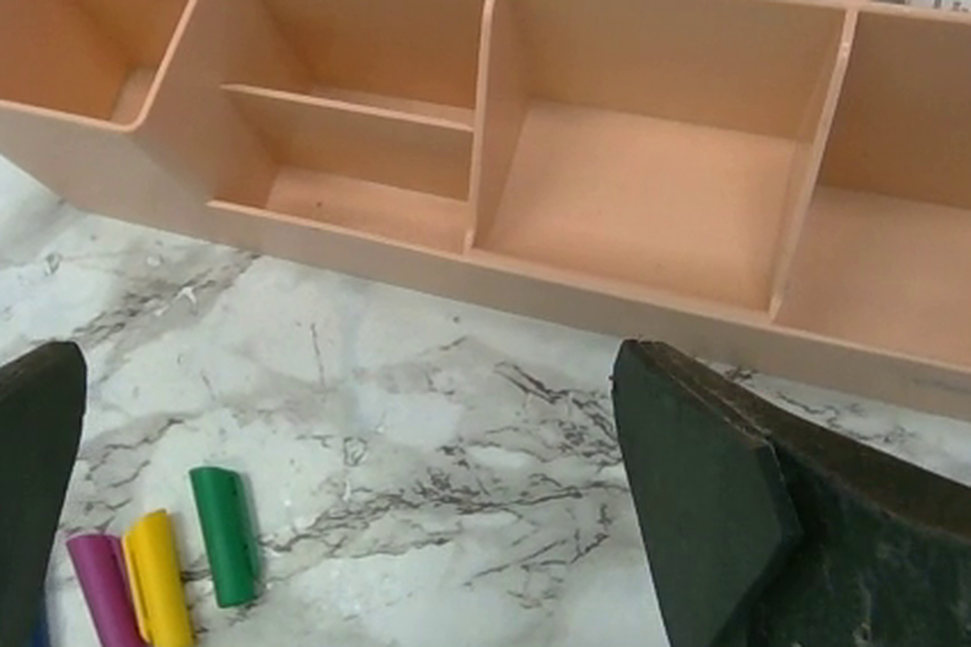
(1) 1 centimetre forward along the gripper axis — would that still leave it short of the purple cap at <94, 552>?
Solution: Yes.
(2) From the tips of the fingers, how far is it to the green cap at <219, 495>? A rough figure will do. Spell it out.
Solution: Fourteen centimetres.
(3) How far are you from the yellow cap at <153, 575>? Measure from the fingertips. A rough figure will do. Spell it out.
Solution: Fifteen centimetres.
